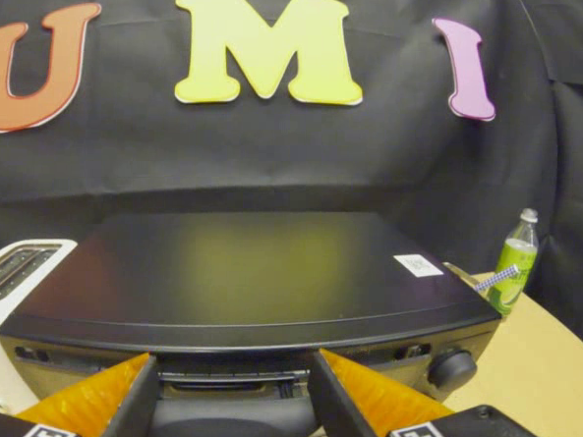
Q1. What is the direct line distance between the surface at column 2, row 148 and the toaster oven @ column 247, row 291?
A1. Roughly 0.588 m.

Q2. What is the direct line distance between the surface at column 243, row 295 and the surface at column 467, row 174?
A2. Roughly 0.668 m.

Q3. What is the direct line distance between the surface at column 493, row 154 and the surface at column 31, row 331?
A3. Roughly 0.883 m.

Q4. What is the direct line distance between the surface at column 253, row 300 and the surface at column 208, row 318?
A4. Roughly 0.031 m.

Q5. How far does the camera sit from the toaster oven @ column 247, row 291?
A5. Roughly 0.193 m.

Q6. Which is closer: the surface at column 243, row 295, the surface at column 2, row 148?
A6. The surface at column 243, row 295.

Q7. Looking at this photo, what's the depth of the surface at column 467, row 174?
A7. Roughly 0.660 m.

